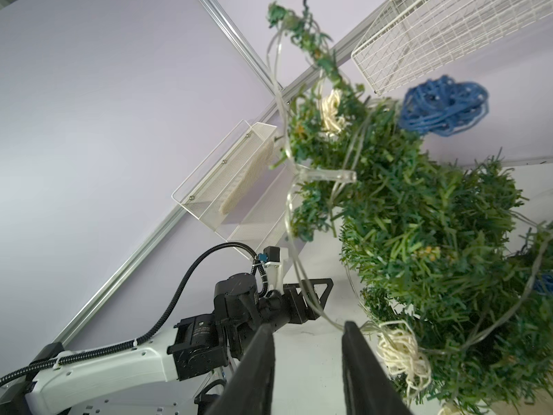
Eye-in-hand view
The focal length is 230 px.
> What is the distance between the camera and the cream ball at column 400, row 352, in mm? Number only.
165
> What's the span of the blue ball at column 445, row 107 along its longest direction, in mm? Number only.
32
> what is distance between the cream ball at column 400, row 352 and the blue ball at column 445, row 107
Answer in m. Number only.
0.153
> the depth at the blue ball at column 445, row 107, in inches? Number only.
3.7
